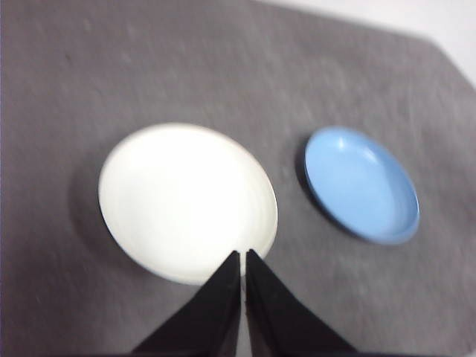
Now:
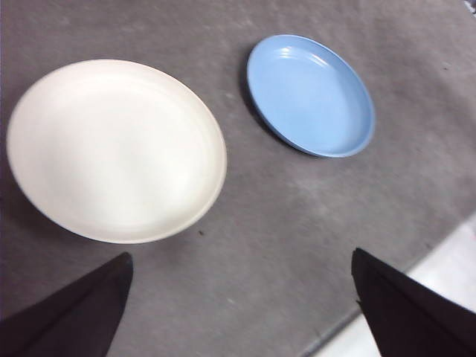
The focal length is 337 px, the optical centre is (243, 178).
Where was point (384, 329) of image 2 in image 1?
on the gripper
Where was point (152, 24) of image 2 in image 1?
[230, 106]
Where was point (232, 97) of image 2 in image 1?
[288, 173]
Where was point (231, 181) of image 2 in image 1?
[278, 245]
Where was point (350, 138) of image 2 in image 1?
[394, 227]
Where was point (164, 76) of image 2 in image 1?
[235, 146]
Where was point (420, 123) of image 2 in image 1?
[464, 226]
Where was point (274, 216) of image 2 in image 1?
[314, 285]
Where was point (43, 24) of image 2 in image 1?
[148, 95]
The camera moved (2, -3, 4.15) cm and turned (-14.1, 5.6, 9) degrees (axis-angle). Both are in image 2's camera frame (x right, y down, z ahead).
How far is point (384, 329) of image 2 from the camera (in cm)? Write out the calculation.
In image 1: it moves with the camera, so can't triangulate
Depth ~ 9.9 cm
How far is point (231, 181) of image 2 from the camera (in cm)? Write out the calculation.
In image 1: (278, 245)
Lens distortion: small
Without the rotation = (278, 245) rotated by (14.1, -5.6, -9) degrees = (248, 158)
Disparity in y = 158 - 181 = -23 px
Pixels from centre = 158 - 178 = -20 px
Depth = (focal length * move down - pixels from centre * move ahead) / disparity = (337 * (-3) - (-20) * 4.15) / (-23) = (-1011 - (-83)) / (-23) = -928 / (-23) = 40.3 cm
